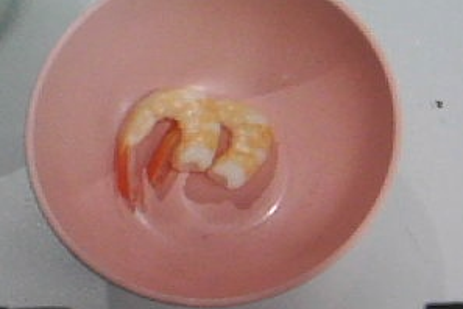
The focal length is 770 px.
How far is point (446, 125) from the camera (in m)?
0.332
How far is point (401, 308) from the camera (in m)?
0.305
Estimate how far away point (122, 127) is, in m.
0.321
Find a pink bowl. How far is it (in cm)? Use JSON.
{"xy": [245, 31], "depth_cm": 31.8}
